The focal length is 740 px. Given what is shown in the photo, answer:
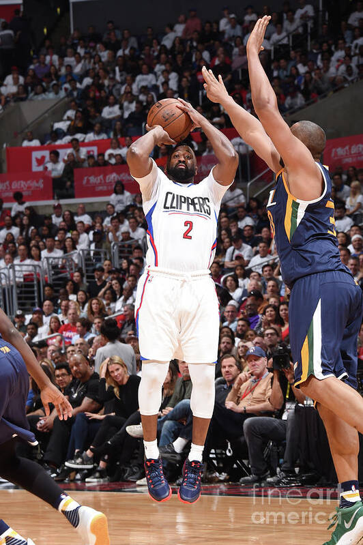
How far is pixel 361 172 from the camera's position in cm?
1374

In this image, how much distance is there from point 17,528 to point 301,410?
3189mm

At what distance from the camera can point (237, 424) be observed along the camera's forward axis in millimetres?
8328

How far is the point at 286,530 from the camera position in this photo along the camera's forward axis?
537cm

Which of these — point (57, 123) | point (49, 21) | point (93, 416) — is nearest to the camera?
point (93, 416)

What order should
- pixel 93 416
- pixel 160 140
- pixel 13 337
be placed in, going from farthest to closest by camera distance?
pixel 93 416 > pixel 160 140 > pixel 13 337

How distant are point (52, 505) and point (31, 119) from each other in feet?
66.2

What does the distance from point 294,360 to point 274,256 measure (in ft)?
28.8

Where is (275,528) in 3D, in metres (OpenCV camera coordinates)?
(0.69, 1.89, 5.46)

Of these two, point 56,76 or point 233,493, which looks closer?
point 233,493

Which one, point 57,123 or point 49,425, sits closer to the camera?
point 49,425

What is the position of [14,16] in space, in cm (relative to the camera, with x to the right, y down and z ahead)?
(-572, -877, 2545)

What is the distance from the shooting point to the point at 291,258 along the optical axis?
440 cm

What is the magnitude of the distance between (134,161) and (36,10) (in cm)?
2309

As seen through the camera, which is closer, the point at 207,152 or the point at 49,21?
the point at 207,152

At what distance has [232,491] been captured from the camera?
7633 millimetres

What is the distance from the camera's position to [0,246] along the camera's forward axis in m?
18.4

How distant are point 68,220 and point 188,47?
6.85m

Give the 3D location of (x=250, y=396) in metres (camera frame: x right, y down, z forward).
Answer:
(0.79, 1.44, 8.60)

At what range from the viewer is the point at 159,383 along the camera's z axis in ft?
17.0

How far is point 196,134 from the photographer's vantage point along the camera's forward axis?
16.9 m

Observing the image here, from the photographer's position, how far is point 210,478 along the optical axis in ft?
28.0

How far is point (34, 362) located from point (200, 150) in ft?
42.3
